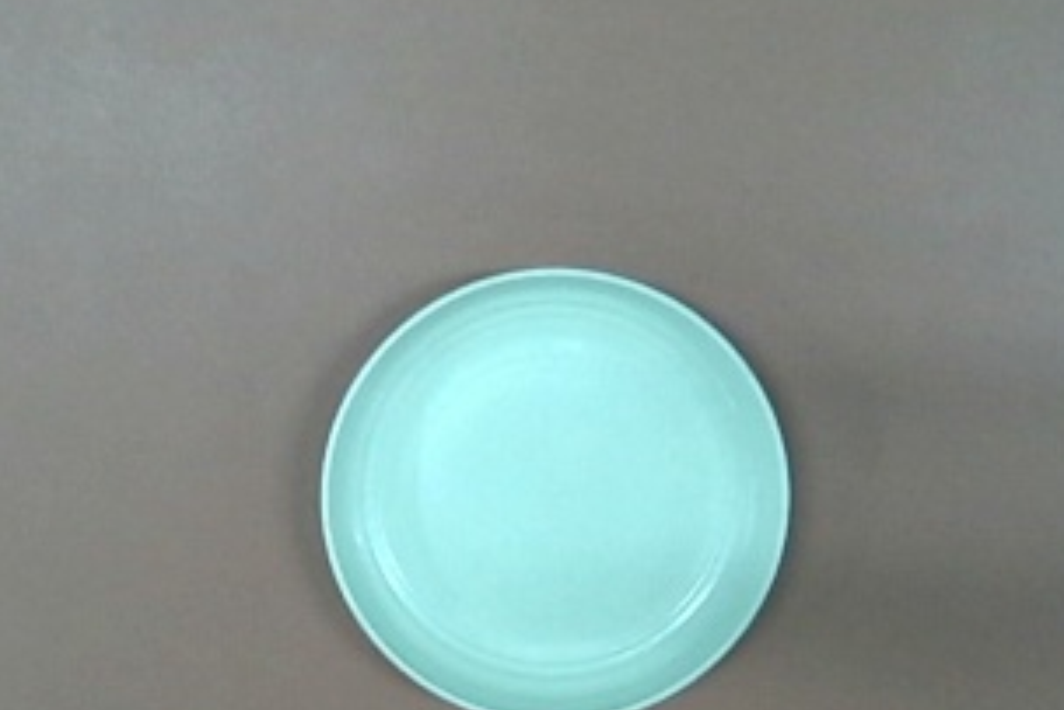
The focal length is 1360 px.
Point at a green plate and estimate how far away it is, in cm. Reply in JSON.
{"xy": [554, 459], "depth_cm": 59.9}
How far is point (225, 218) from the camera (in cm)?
59.0
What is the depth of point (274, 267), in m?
0.593
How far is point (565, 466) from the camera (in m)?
0.599
